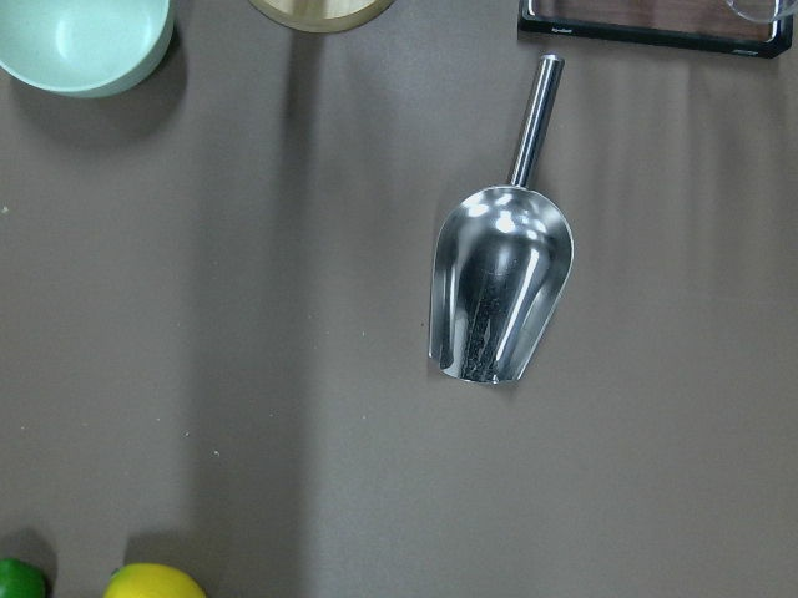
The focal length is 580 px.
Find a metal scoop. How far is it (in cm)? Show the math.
Position in the image: (505, 242)
Edges: (465, 200), (572, 243)
Apparent size = sqrt((572 - 465)**2 + (243 - 200)**2) = 115 px
Actual size ~ 8.3 cm
Depth = focal length * actual size / apparent size = 580 * 8.3 / 115 = 41.9 cm
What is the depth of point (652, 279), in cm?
45.5
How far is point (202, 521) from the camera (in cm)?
43.5
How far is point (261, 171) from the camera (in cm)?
44.9
